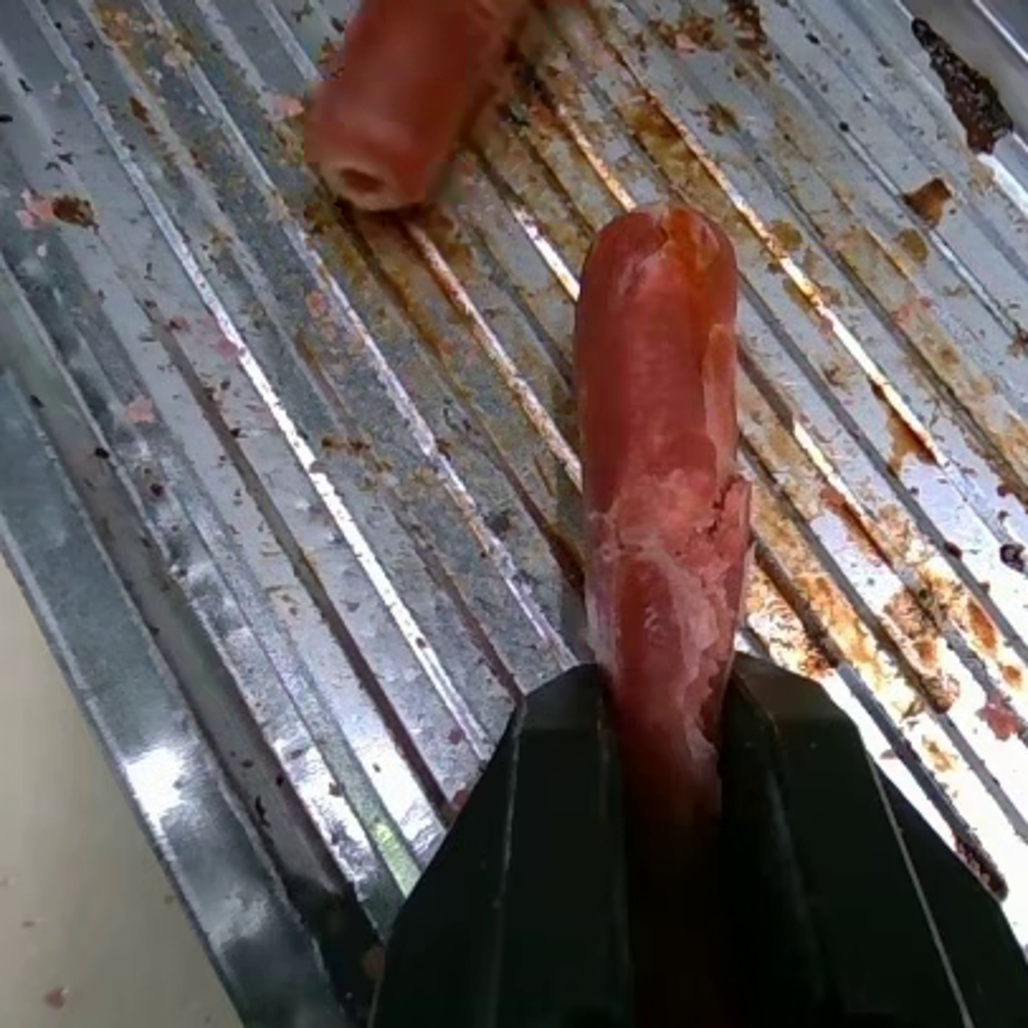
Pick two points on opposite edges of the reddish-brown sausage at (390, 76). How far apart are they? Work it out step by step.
Real size ≈ 1.8 cm
Edge pixels: (341, 52), (470, 116)
Apparent size = √((470 - 341)² + (116 - 52)²) = 144 px
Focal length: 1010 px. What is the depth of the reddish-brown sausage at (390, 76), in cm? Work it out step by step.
Distance = focal length · real size / apparent size = 1010 · 1.8 / 144 = 12.6 cm
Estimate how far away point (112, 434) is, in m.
0.119
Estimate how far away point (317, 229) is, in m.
0.131
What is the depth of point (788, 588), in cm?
12.4
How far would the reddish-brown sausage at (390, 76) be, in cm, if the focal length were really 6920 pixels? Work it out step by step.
Distance = focal length · real size / apparent size = 6920 · 1.8 / 144 = 86.5 cm
